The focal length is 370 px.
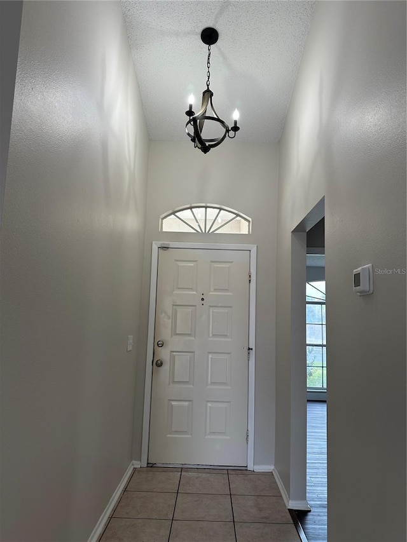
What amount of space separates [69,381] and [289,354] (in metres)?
1.75

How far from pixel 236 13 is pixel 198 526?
128 inches

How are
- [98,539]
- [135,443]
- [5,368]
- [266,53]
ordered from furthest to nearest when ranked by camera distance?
[135,443] → [266,53] → [98,539] → [5,368]

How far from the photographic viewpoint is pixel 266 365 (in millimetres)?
3463

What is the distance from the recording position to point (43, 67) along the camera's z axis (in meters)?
1.28

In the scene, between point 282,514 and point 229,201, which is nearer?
point 282,514

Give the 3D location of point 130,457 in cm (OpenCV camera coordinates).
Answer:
(-63, 162, 321)

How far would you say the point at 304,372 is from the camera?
110 inches

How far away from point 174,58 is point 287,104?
1065 millimetres

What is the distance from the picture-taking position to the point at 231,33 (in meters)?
2.48

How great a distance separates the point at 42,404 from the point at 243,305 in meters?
2.39

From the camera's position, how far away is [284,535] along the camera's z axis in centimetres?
229

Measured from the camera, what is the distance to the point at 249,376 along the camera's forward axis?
3.46m

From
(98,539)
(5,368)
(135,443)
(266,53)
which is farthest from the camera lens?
(135,443)

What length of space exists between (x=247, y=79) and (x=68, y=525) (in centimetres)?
310

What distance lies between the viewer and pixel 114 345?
2.55 m

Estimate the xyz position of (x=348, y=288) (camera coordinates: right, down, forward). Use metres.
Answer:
(0.63, 0.07, 1.61)

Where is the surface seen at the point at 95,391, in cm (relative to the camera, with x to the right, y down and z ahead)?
(-61, 67, 209)

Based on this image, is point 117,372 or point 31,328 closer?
point 31,328

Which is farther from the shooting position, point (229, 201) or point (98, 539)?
point (229, 201)

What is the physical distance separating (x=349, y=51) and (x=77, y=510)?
253 centimetres

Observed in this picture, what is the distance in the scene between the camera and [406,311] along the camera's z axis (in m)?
1.09

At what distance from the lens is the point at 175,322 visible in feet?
11.6
